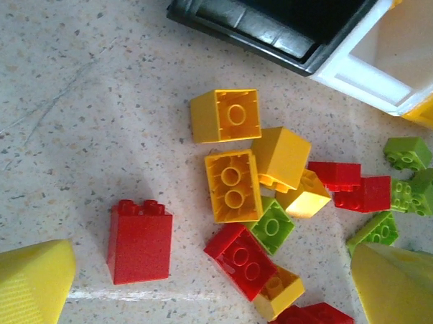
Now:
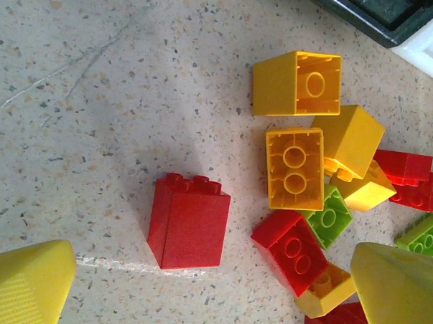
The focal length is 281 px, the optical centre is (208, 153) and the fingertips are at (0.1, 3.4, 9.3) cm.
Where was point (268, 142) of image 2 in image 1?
[208, 165]
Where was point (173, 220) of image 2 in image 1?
[122, 241]
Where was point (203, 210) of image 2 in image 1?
[149, 229]
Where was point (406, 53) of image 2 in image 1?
[321, 79]
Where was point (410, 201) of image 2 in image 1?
[350, 205]
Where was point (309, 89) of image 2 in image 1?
[231, 118]
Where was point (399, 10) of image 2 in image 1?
[305, 47]
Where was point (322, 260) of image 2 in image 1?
[270, 265]
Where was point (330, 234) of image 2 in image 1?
[276, 241]
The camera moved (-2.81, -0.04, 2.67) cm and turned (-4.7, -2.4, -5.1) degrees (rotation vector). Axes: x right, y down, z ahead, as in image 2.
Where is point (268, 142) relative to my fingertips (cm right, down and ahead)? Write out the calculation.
Match in image 1: (208, 165)
Lens distortion: small
Without the rotation = (208, 165) rotated by (4.7, 2.4, 5.1) degrees = (220, 142)
Disparity in x = 220 - 268 = -48 px
Pixels from centre = 220 - 208 = 12 px
Depth = (focal length × move right - pixels from centre × move ahead) / disparity = (281 × (-2.81) - 12 × 2.67) / (-48) = (-789.61 - 32.04) / (-48) = -821.65 / (-48) = 17.1 cm
Right of the camera = (x - centre x) × depth / focal length = (268 - 208) × 17.1 / 281 = 3.7 cm
Down from the camera = (y - centre y) × depth / focal length = (142 - 153) × 17.1 / 281 = -0.7 cm
Offset = (right, down, depth) - fingertips = (3.7, -0.7, 17.1) - (0.1, 3.4, 9.3) = (3.6, -4.1, 7.8) cm
Would closing now pinch that exact spot? no
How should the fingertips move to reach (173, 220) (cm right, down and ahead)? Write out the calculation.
Match in image 1: (122, 241)
Lens distortion: small
Without the rotation = (122, 241) rotated by (4.7, 2.4, 5.1) degrees = (130, 208)
Disparity in x = 130 - 173 = -43 px
Pixels from centre = 130 - 208 = -78 px
Depth = (focal length × move right - pixels from centre × move ahead) / disparity = (281 × (-2.81) - (-78) × 2.67) / (-43) = (-789.61 - (-208.26)) / (-43) = -581.35 / (-43) = 13.5 cm
Right of the camera = (x - centre x) × depth / focal length = (173 - 208) × 13.5 / 281 = -1.7 cm
Down from the camera = (y - centre y) × depth / focal length = (220 - 153) × 13.5 / 281 = 3.2 cm
Offset = (right, down, depth) - fingertips = (-1.7, 3.2, 13.5) - (0.1, 3.4, 9.3) = (-1.8, -0.2, 4.2) cm
Would closing now pinch that exact spot? no
